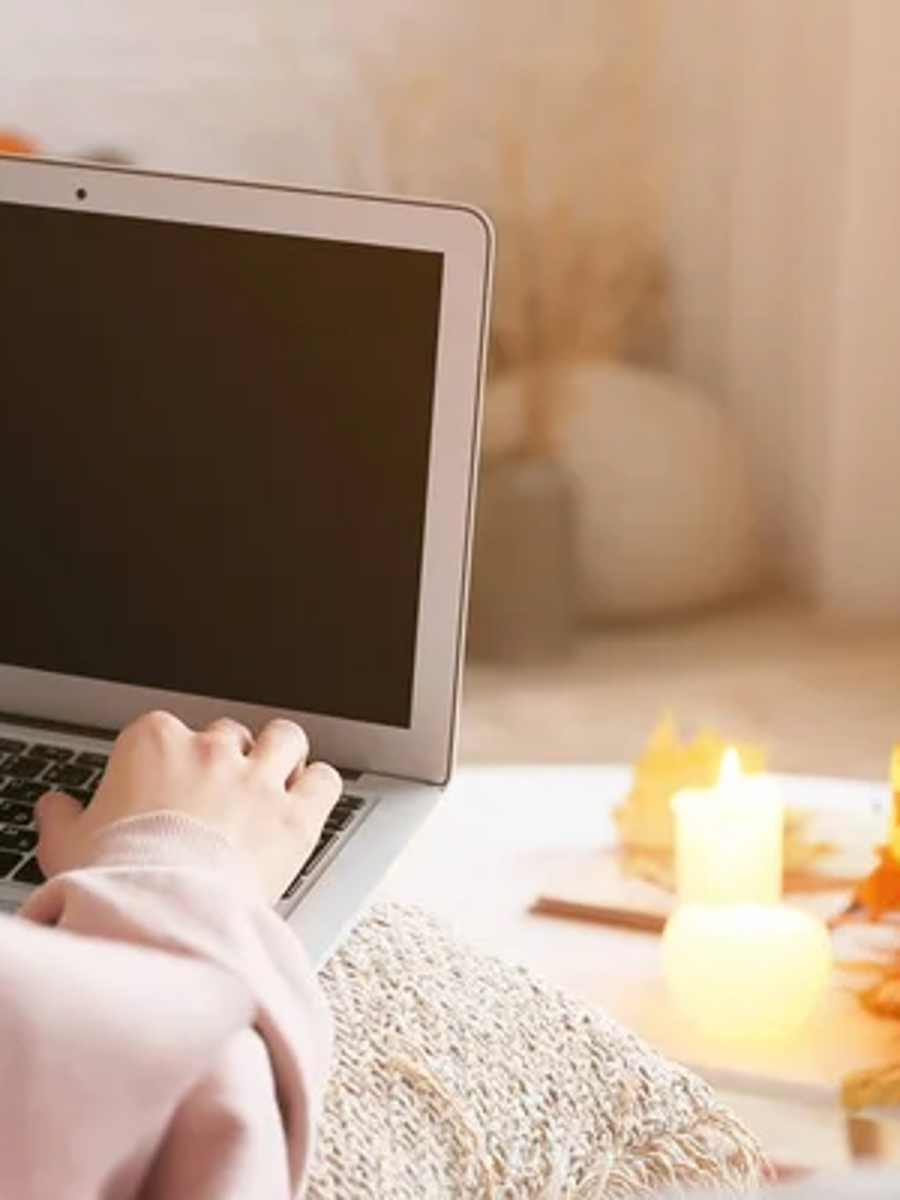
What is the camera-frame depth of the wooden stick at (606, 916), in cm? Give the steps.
Edges: (529, 905), (665, 924)
Actual size across the view ≈ 7.4 cm
Size in pixels = √((665 − 529)² + (924 − 905)²) = 137 px
Focal length ≈ 2540 px
Distance = focal length × actual size / size in pixels = 2540 × 7.4 / 137 = 137.2 cm
